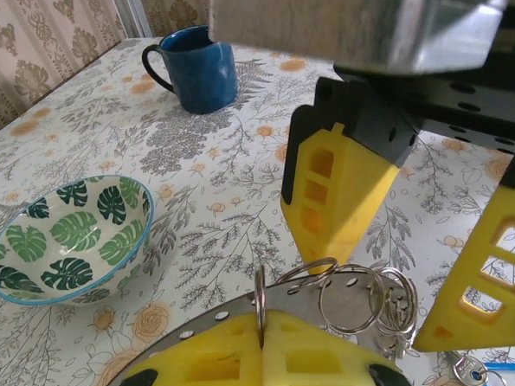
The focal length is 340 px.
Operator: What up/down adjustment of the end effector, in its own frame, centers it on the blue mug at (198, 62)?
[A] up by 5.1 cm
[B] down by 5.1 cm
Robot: [A] up by 5.1 cm
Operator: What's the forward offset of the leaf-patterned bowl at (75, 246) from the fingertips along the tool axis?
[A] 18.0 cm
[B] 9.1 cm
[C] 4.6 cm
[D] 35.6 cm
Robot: [A] 18.0 cm
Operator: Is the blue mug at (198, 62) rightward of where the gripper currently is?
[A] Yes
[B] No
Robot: [B] No
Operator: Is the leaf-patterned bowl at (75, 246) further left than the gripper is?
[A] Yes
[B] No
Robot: [A] Yes
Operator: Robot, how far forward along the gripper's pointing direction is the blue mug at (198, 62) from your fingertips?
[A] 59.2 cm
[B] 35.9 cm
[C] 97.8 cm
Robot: [B] 35.9 cm
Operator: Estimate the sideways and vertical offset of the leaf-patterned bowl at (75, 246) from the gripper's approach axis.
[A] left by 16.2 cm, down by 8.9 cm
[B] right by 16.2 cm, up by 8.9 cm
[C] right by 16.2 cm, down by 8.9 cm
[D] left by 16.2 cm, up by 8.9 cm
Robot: [A] left by 16.2 cm, down by 8.9 cm
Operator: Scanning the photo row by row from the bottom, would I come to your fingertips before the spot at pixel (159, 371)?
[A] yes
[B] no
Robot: [B] no
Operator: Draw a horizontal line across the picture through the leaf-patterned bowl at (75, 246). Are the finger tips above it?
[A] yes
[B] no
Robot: [B] no
